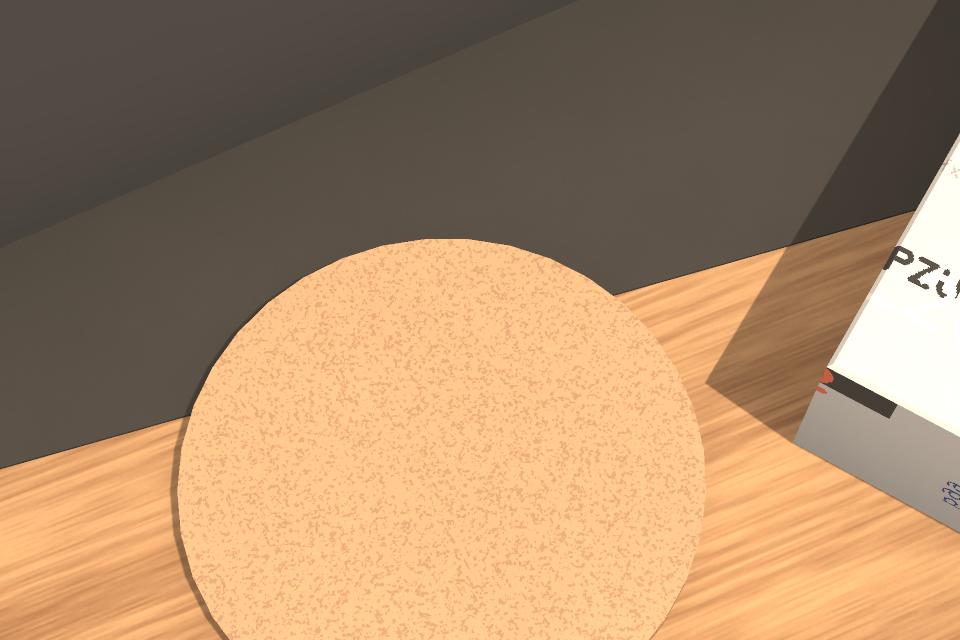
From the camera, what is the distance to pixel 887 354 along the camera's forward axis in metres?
0.28

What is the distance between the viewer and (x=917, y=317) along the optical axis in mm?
280

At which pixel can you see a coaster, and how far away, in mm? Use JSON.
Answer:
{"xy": [442, 457], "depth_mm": 306}

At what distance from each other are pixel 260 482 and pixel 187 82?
3.26 inches

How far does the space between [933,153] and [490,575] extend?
5.37 inches

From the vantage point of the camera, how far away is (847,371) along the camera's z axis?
0.906ft

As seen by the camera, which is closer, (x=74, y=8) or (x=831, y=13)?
(x=74, y=8)

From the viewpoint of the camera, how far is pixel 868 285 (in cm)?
32.6

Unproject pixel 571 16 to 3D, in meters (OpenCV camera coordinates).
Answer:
(0.021, -0.070, 0.357)

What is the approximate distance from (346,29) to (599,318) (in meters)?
0.08

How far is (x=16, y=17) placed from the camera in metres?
0.28

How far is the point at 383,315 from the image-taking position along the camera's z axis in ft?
1.05

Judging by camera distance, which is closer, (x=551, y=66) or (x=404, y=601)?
(x=404, y=601)

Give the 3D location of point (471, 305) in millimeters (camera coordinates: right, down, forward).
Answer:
(-2, -3, 321)

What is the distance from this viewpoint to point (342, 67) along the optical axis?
33.7cm

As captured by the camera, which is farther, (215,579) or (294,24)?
(294,24)

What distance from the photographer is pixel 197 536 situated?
0.985 feet

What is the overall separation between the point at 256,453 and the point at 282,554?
2.2 centimetres
